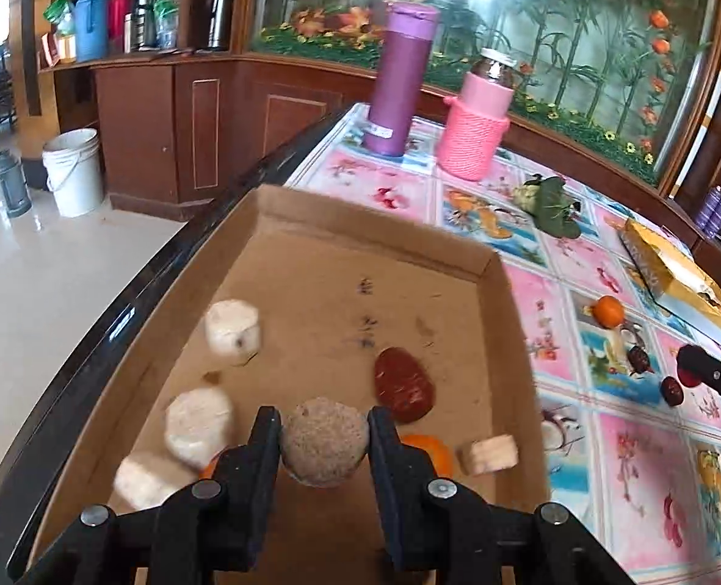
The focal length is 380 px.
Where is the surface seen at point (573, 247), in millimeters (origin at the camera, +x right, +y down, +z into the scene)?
(281, -62, 435)

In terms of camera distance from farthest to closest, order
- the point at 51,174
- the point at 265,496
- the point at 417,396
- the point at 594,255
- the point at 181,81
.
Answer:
the point at 51,174 > the point at 181,81 > the point at 594,255 > the point at 417,396 > the point at 265,496

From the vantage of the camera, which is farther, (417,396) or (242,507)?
(417,396)

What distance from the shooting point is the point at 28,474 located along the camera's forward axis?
11.7 centimetres

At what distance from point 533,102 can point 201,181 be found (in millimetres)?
1378

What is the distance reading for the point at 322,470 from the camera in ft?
0.322

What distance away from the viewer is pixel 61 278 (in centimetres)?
113.0

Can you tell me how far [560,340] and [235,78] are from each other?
1417mm

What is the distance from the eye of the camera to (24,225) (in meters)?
1.296

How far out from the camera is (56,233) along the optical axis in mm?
1302

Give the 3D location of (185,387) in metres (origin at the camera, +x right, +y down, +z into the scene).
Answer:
(-0.094, 0.051, 0.183)

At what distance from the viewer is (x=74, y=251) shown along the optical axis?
4.110 ft

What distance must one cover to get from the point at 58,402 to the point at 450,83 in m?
1.438

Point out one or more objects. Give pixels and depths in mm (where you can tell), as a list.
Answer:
- purple flask [403,79]: 426 mm
- cardboard tray [375,219]: 295 mm
- pink-sleeved jar [479,122]: 434 mm
- rough brown round fruit [325,448]: 100 mm
- orange [440,456]
- gold-rimmed box [681,287]

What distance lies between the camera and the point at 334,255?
11.58 inches

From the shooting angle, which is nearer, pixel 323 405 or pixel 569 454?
pixel 323 405

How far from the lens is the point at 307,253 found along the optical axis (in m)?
0.290

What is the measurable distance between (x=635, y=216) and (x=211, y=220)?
2.455ft
